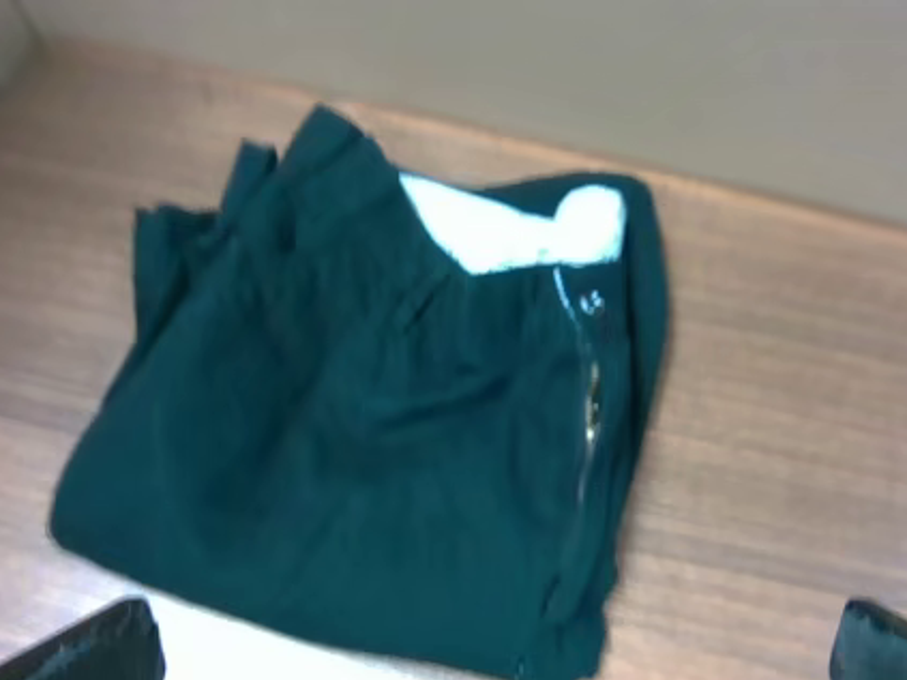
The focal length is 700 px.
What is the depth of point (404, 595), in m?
0.304
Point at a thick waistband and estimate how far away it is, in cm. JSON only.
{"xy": [459, 299], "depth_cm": 35.3}
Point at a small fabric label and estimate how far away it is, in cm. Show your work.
Position in the image: (507, 226)
Opposite edges: (420, 222), (622, 234)
Size in the image = sqrt((622 - 420)**2 + (234 - 222)**2) = 202 px
Physical size ~ 11.2 cm
Depth = focal length * physical size / size in the image = 700 * 11.2 / 202 = 38.8 cm
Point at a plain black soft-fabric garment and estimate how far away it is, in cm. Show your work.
Position in the image: (352, 451)
Opposite edges: (314, 640), (420, 176)
Size in the image = sqrt((420 - 314)**2 + (640 - 176)**2) = 476 px
Physical size ~ 25.0 cm
Depth = focal length * physical size / size in the image = 700 * 25.0 / 476 = 36.8 cm
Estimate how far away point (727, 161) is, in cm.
43.0
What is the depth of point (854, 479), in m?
0.364
